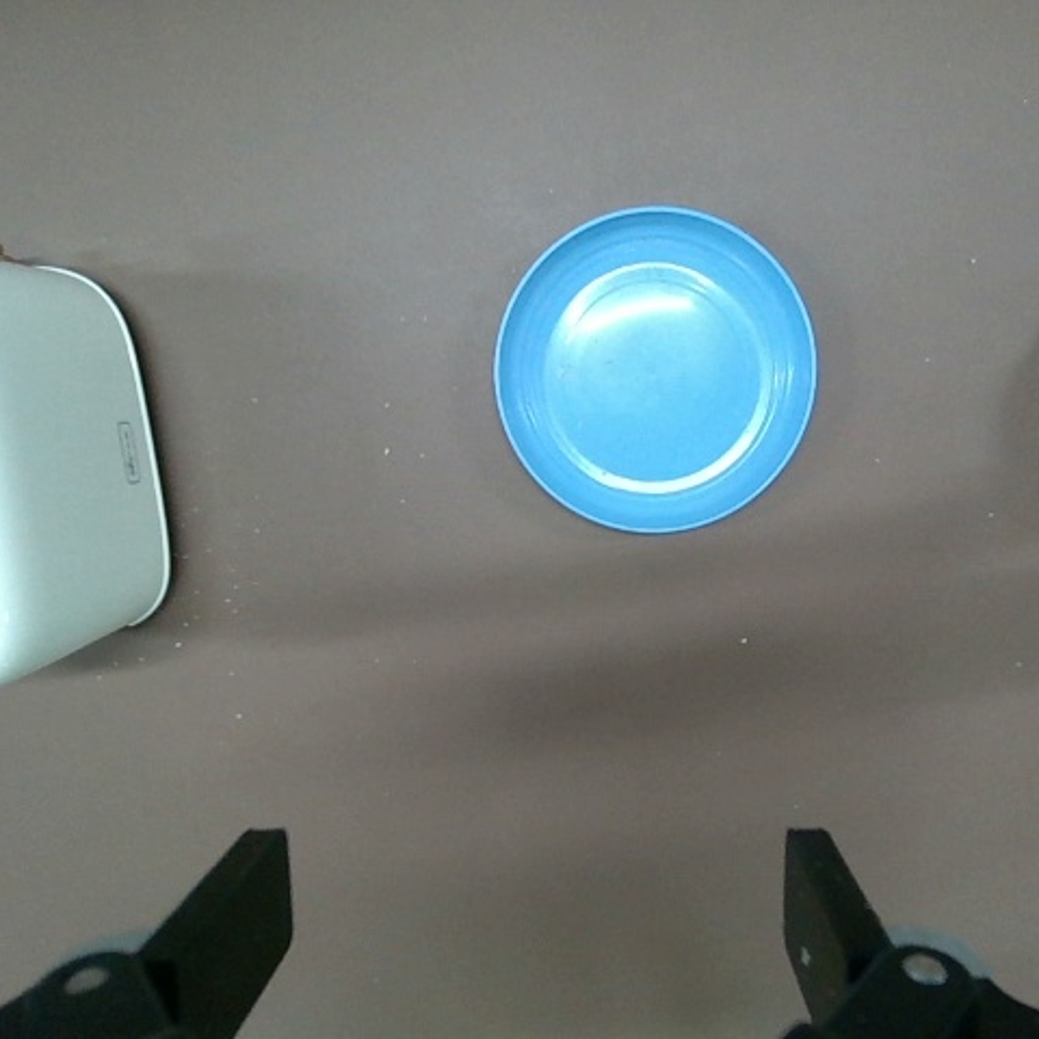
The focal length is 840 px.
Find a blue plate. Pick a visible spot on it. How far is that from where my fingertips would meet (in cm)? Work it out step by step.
Where the fingertips would meet: pixel (540, 846), depth ~ 16.4 cm
Blue plate: pixel (656, 356), depth ~ 53.1 cm
Forward = object depth - fingertip depth = 53.1 - 16.4 = 36.7 cm
Right of the fingertips ~ 5.0 cm
Down from the fingertips ~ -17.2 cm
Straight-line distance = sqrt(forward**2 + right**2 + down**2) = sqrt(36.7**2 + 5.0**2 + (-17.2)**2) = 40.8 cm
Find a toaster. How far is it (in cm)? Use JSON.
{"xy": [31, 529], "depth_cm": 41.5}
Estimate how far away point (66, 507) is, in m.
0.44
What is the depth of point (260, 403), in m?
0.54
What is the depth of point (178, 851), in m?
0.60
